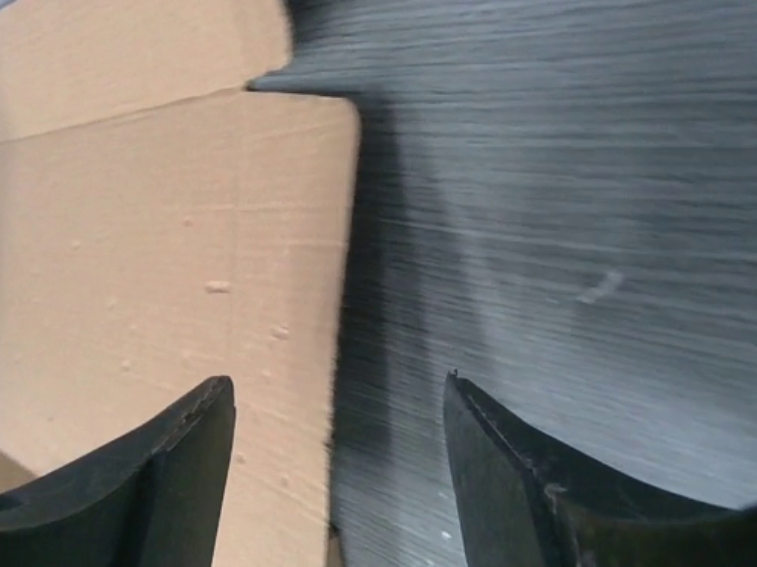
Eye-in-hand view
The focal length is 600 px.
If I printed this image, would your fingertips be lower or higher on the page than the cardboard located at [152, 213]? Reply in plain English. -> The fingertips are lower in the image.
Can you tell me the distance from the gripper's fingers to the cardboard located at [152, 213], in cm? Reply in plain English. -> Looks like 13.4 cm.
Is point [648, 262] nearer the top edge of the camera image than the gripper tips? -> Yes.
